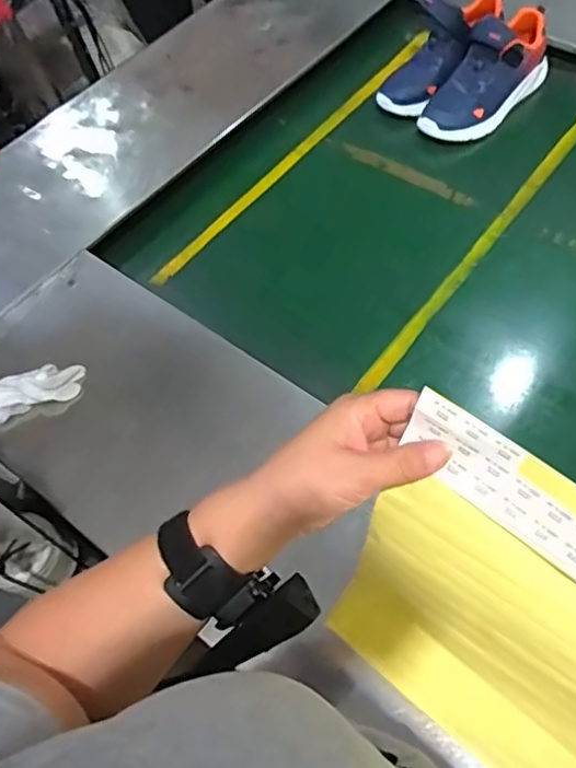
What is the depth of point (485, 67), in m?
0.943
